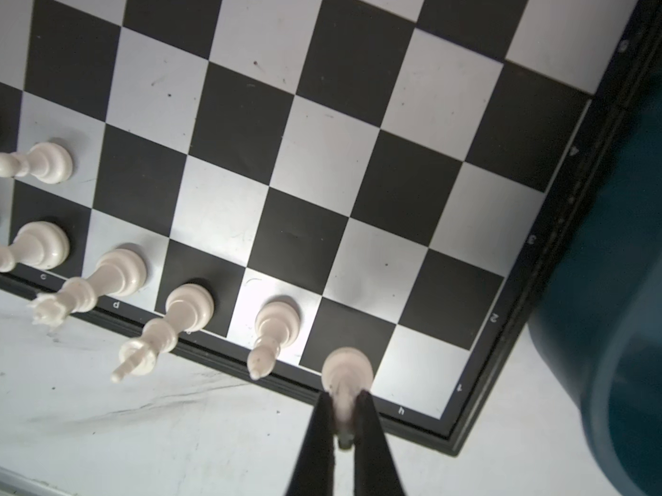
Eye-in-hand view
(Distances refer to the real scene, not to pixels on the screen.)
[INFO] the spot at [201, 380] to the spot at [487, 311] dist: 6.1 inches.
[INFO] farther from viewpoint the spot at [99, 433] vs the spot at [513, 239]: The spot at [99, 433].
[INFO] 3D distance between the spot at [479, 67] and the spot at [99, 433]: 10.6 inches.
[INFO] the spot at [201, 380] vs the spot at [506, 232] closest: The spot at [506, 232].
[INFO] the spot at [506, 232] distance from the spot at [363, 220]: 2.3 inches.
[INFO] depth reading for the spot at [363, 220]: 5.2 inches.
[INFO] the spot at [479, 67] depth value: 4.5 inches.
[INFO] camera-to-spot at [487, 311] distance: 5.5 inches.
